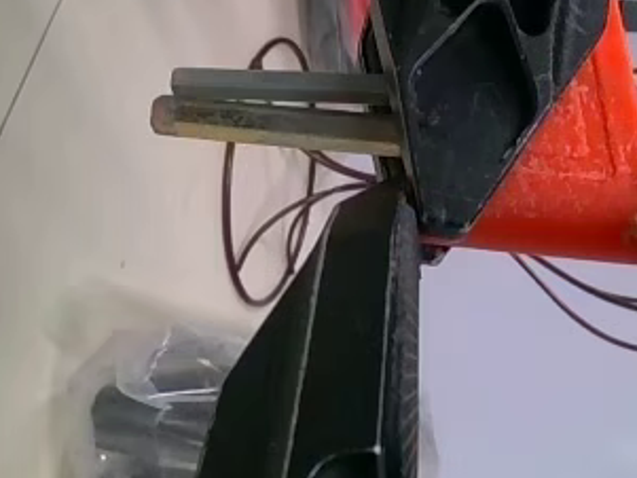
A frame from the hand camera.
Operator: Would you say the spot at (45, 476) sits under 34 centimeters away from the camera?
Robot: Yes.
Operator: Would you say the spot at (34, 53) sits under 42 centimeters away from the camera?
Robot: Yes.
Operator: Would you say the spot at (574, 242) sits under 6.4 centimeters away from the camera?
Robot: No.
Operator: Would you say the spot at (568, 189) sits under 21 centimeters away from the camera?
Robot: Yes.
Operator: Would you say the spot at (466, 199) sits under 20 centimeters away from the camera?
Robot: Yes.
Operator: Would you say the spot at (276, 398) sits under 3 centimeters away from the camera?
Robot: No.
